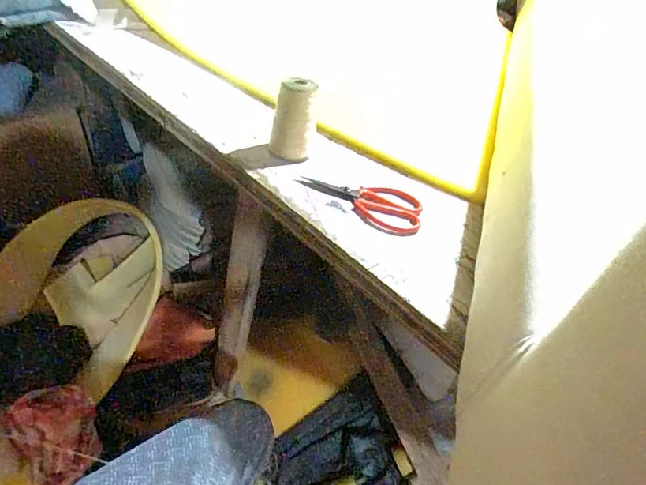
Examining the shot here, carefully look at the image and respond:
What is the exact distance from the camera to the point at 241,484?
591 millimetres

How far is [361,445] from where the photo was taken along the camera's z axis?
0.999 m

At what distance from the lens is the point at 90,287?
1.095 metres

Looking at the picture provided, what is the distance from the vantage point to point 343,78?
125.5 centimetres

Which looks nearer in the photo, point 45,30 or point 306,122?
point 306,122

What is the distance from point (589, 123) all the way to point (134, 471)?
1.516 metres

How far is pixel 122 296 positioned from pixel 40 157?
1.697 feet

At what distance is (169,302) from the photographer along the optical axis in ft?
3.746

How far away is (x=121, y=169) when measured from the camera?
1299 mm

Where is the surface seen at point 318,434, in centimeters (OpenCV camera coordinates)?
(-1.2, 44.7, 103.1)

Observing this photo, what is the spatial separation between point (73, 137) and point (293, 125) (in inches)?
34.64

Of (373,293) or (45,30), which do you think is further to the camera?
(45,30)

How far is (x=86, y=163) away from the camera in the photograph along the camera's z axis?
1.290 metres

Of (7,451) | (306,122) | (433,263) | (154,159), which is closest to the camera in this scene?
(306,122)

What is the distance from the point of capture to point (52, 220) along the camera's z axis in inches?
41.59

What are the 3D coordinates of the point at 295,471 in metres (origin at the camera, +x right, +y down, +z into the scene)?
(-0.062, 0.512, 0.992)

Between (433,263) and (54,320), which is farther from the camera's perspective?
(54,320)

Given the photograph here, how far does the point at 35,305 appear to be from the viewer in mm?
1039

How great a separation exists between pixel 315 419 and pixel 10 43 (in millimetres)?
1106

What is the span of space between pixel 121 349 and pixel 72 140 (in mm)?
618

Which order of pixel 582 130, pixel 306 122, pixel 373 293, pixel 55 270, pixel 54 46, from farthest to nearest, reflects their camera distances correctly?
1. pixel 582 130
2. pixel 55 270
3. pixel 54 46
4. pixel 306 122
5. pixel 373 293

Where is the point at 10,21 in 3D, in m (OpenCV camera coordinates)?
(-0.653, -0.461, 0.901)

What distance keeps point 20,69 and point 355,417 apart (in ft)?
3.794
